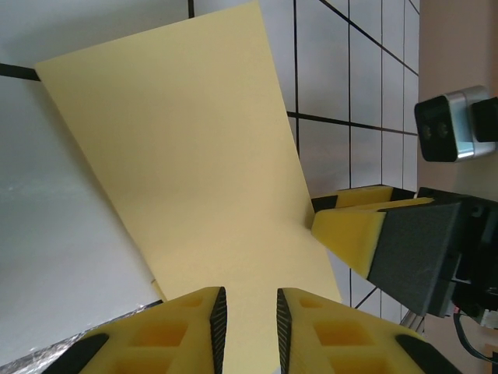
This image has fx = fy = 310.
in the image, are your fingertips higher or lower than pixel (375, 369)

Higher.

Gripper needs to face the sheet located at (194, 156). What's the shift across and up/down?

Left 25 millimetres; up 25 millimetres.

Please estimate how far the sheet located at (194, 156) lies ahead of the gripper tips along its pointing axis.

60 millimetres.

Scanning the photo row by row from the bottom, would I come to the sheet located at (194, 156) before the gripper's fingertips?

No.

